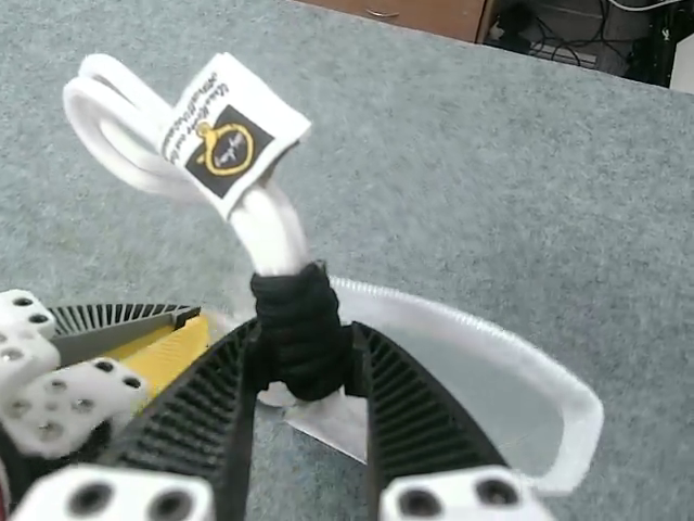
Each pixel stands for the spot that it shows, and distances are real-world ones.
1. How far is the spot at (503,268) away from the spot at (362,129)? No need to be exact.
16cm
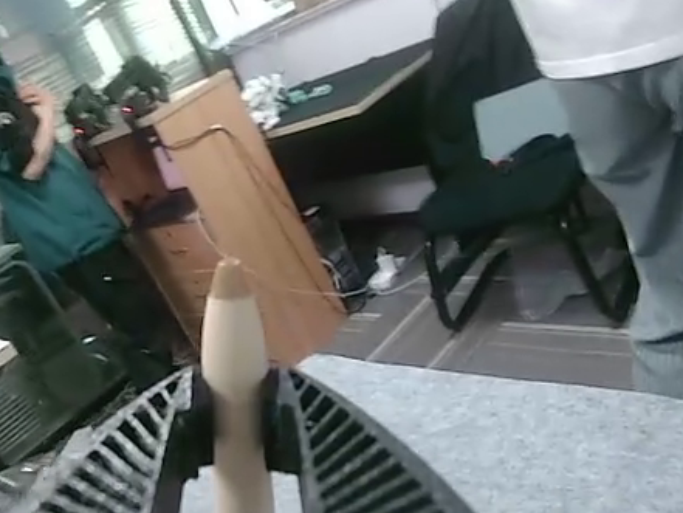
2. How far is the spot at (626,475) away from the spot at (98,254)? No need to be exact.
191cm
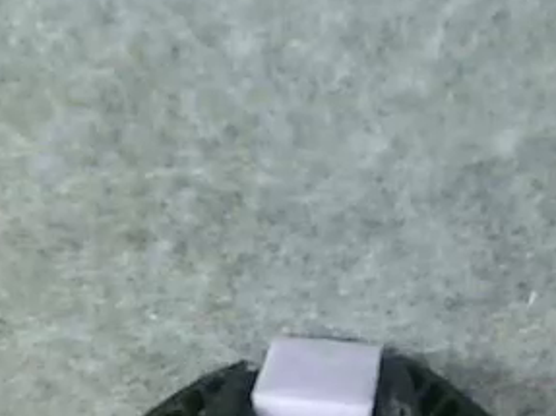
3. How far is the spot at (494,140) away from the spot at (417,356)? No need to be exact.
3cm
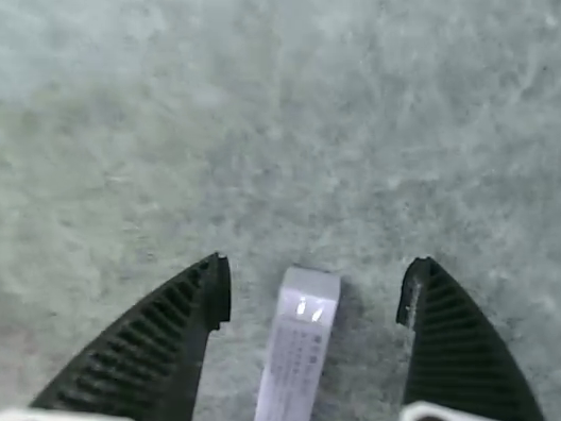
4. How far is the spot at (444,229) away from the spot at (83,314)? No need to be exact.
11cm
